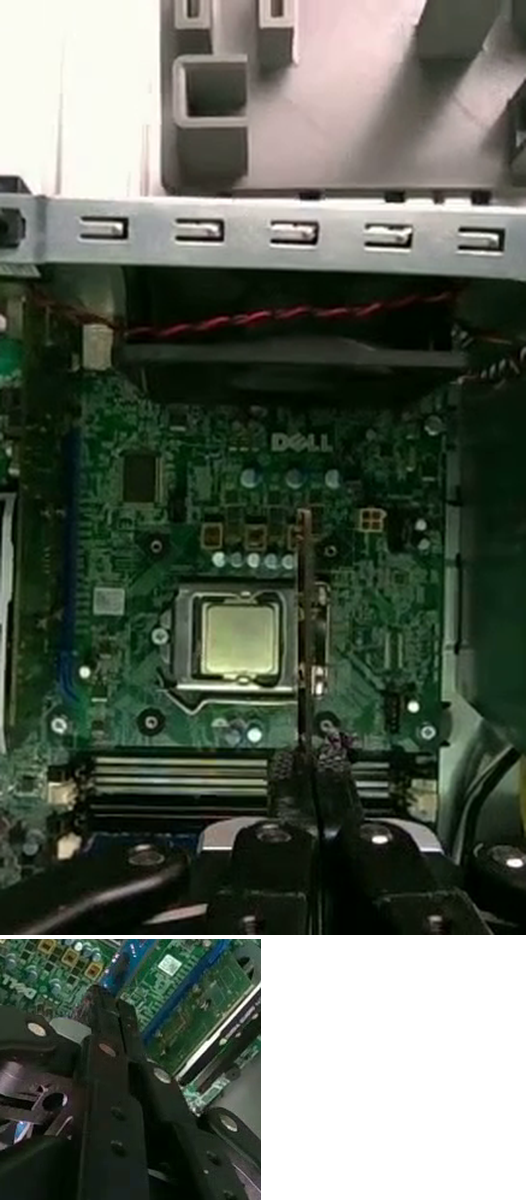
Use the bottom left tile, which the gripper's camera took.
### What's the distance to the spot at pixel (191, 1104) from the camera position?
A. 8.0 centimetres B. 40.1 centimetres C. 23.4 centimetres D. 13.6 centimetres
B. 40.1 centimetres

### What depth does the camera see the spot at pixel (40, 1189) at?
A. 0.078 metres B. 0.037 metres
A. 0.078 metres

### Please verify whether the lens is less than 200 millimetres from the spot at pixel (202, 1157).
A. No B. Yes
B. Yes

